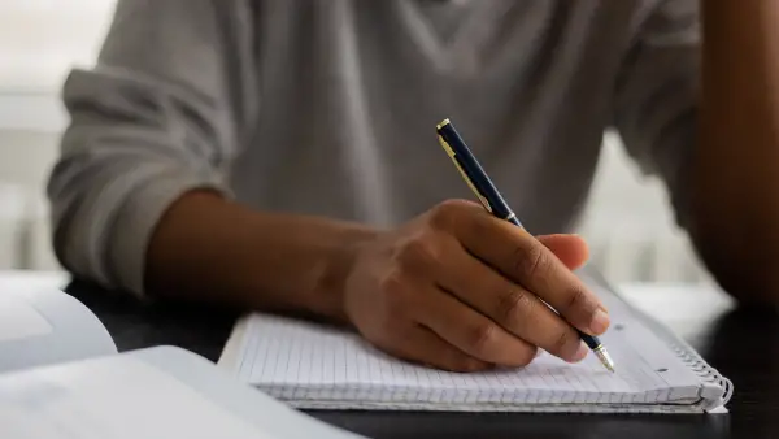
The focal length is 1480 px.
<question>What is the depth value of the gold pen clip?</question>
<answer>Seen from the camera, the gold pen clip lies at a depth of 63.9 cm.</answer>
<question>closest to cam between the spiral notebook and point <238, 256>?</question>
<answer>Of the spiral notebook and point <238, 256>, the lower depth value goes to the spiral notebook.</answer>
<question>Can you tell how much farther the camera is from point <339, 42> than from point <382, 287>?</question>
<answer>Depth-wise, point <339, 42> exceeds point <382, 287> by 31.2 cm.</answer>
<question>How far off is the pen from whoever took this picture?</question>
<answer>The camera depth at the pen is 65.0 cm.</answer>
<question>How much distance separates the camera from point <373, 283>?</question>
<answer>Point <373, 283> is at a depth of 66.8 cm.</answer>
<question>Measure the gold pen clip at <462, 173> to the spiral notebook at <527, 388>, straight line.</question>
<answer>The distance of the gold pen clip at <462, 173> from the spiral notebook at <527, 388> is about 9.8 cm.</answer>
